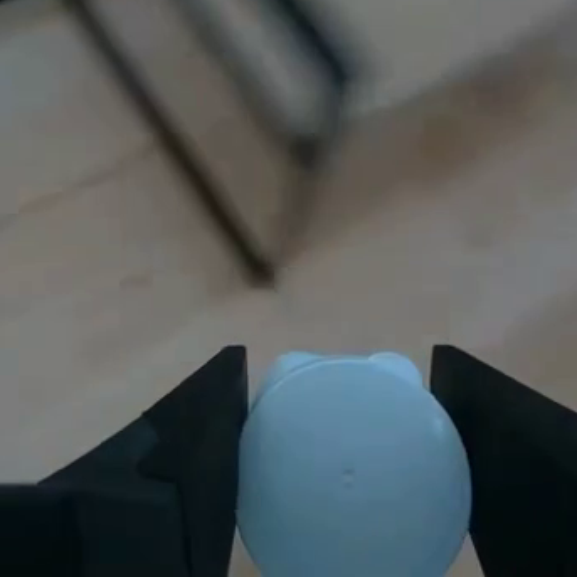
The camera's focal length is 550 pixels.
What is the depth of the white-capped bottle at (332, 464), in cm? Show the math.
Actual size ≈ 3.5 cm
Opposite edges: (239, 464), (468, 464)
Size in the image = 468 - 239 = 229 px
Depth = focal length × actual size / size in the image = 550 × 3.5 / 229 = 8.4 cm
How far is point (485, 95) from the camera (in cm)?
33.5
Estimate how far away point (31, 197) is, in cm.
27.2
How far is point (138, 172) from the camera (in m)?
0.285
